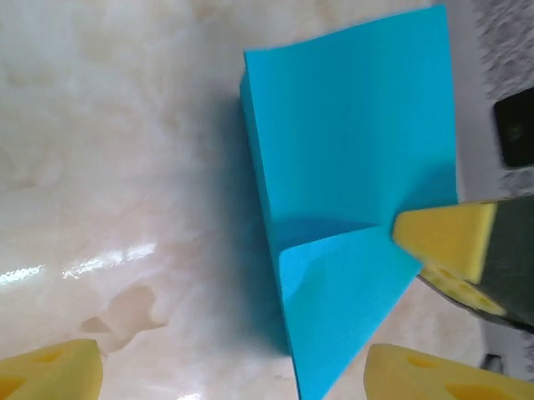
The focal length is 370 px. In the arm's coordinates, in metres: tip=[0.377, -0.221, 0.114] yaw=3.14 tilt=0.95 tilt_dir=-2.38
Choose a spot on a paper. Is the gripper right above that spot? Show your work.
Paper: at (348, 167)
Where the gripper would land: (74, 323)
Offset right in the picture ≈ 0.084 m
Offset up in the picture ≈ 0.071 m
Picture right, in the arm's axes = (cos(yaw), sin(yaw)) = (cos(3.14), sin(3.14)) = (-1.000, 0.002)
Picture up, in the arm's axes = (-sin(yaw), cos(yaw)) = (-0.002, -1.000)
Move = offset right · picture right + offset up · picture up = 0.084 · (-1.000, 0.002) + 0.071 · (-0.002, -1.000) = (-0.084, -0.071) m
New position = tip + move = (0.377, -0.221) + (-0.084, -0.071) = (0.293, -0.292) m
Distance to move = √((-0.084)² + (-0.071)²) = 0.110 m
Lined up (within 0.02 m)? 0.110 ≥ 0.02, so no
